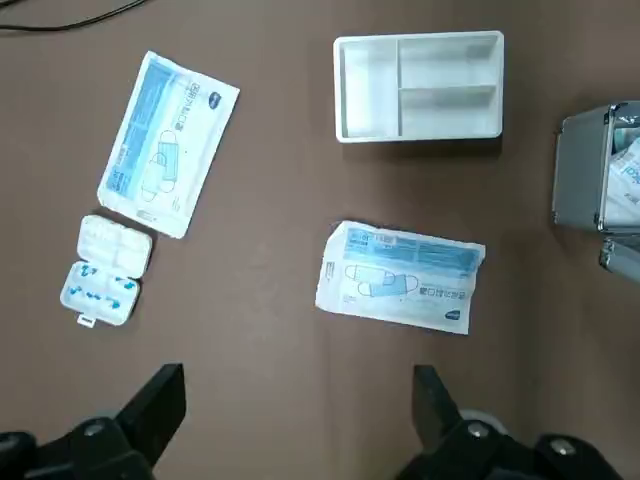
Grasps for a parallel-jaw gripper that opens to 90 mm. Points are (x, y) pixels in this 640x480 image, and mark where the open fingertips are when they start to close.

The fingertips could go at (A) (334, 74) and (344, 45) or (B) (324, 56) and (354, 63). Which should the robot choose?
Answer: B

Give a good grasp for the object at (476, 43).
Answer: [[415, 32], [415, 56]]

